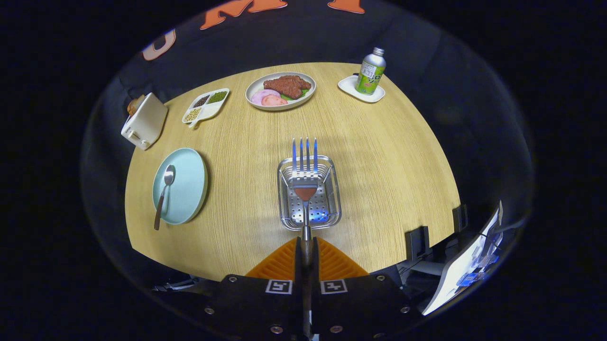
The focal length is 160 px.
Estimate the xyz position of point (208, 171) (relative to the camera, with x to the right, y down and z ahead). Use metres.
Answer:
(-0.233, -0.015, 0.315)

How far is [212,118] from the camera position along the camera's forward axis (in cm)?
37.3

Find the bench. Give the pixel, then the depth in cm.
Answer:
[379, 156], 31.8 cm

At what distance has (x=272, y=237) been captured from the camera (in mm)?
267

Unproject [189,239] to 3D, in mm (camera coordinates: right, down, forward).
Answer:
(-282, 172, 261)

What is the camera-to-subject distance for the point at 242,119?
0.36m

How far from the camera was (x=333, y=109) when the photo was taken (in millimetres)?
366

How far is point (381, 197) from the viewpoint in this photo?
28.8cm

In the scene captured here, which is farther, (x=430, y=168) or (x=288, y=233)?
(x=430, y=168)

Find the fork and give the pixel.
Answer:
(306, 177)

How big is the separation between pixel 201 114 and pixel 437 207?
2.389 feet

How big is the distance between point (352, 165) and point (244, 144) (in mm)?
246

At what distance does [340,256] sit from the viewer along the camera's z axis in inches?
4.04

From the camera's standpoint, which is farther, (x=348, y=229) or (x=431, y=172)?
(x=431, y=172)

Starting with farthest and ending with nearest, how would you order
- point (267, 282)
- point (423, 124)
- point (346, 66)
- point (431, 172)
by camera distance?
point (346, 66), point (423, 124), point (431, 172), point (267, 282)

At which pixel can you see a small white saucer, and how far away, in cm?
(348,86), 39.7 cm

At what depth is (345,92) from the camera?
39.6 cm

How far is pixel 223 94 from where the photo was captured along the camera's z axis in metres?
0.40

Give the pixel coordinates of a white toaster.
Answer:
(144,121)

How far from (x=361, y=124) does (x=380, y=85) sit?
0.28 meters

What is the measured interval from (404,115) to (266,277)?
52.2 cm

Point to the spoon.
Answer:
(163,195)

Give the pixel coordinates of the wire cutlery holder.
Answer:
[332, 208]
